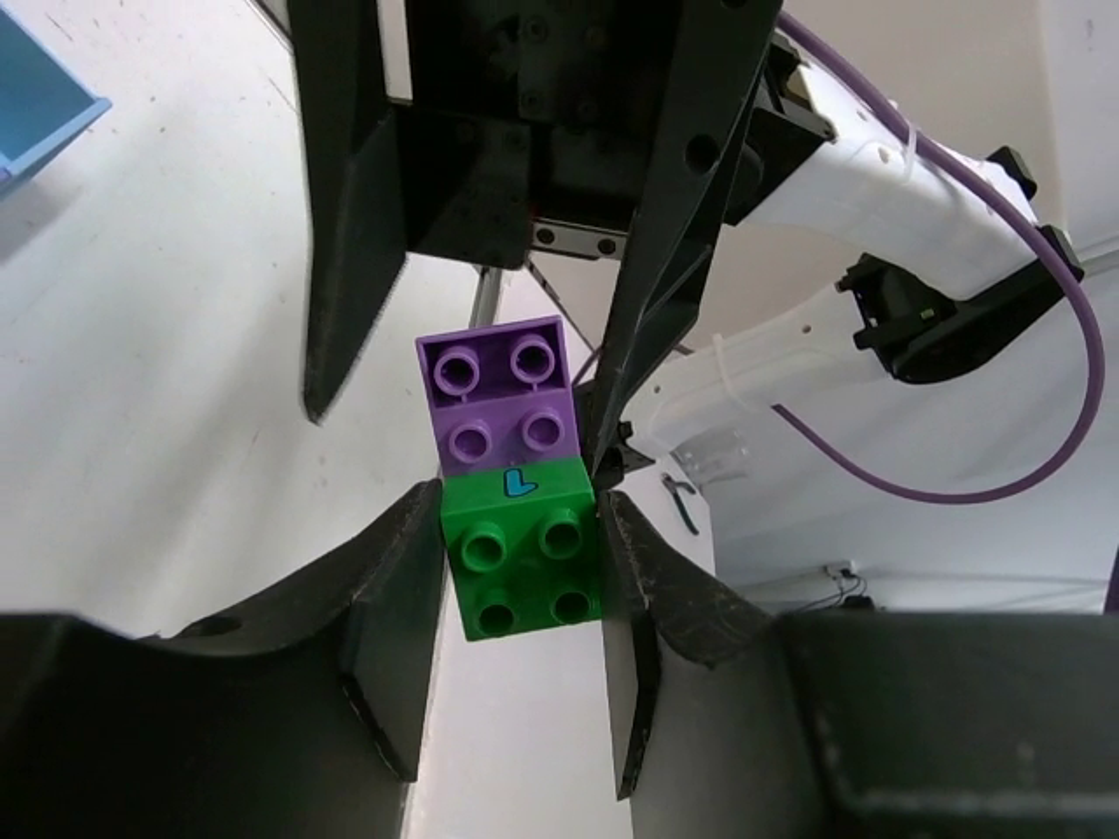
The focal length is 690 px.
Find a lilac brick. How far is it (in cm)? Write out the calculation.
Position in the image: (495, 380)
Edges: (487, 327), (509, 465)
Apparent size = √((509 − 487)² + (465 − 327)²) = 140 px
Actual size ≈ 3.0 cm
Distance from the camera = focal length × actual size ÷ apparent size = 690 × 3.0 ÷ 140 = 14.8 cm
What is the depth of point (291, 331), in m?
0.482
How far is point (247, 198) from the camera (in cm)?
48.7
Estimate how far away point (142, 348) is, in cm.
37.9
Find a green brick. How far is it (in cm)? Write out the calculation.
Position in the image: (521, 551)
Edges: (511, 469), (538, 629)
Apparent size = √((538 − 511)² + (629 − 469)²) = 162 px
Actual size ≈ 3.4 cm
Distance from the camera = focal length × actual size ÷ apparent size = 690 × 3.4 ÷ 162 = 14.5 cm
